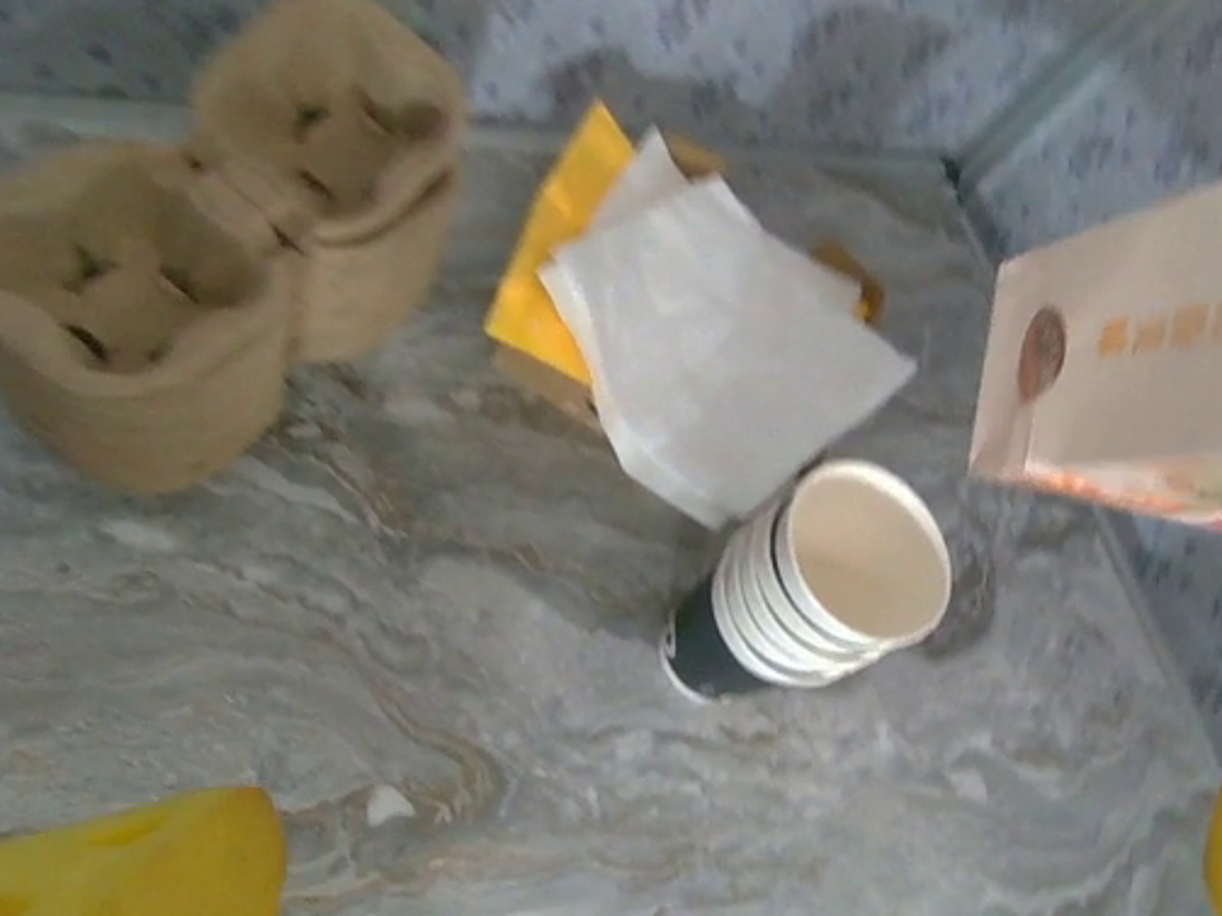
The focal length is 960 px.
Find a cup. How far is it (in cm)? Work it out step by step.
Location: (793, 615)
Endpoints: (759, 514), (840, 677)
Apparent size = √((840 − 759)² + (677 − 514)²) = 182 px
True size ≈ 8.6 cm
Depth = focal length × true size / apparent size = 960 × 8.6 / 182 = 45.4 cm
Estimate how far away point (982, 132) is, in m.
0.909
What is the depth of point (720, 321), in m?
0.630
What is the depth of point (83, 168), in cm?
38.1
